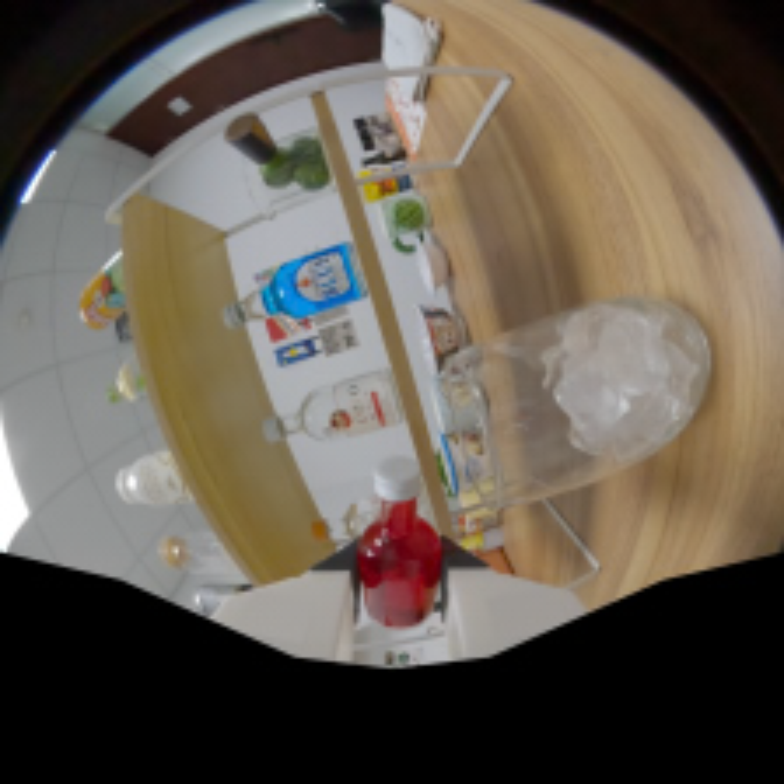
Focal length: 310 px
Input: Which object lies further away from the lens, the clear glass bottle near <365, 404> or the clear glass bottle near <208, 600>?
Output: The clear glass bottle near <208, 600>.
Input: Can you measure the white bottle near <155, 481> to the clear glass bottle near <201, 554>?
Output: 8.9 cm.
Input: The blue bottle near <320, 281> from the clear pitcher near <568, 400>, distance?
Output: 14.5 cm.
